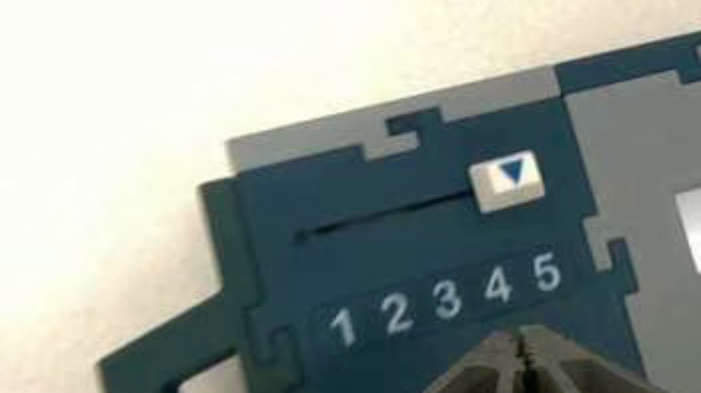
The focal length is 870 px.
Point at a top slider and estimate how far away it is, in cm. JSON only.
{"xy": [507, 181], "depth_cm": 23.8}
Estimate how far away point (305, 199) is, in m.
0.24
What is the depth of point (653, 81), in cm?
26.4
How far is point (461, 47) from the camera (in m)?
0.35
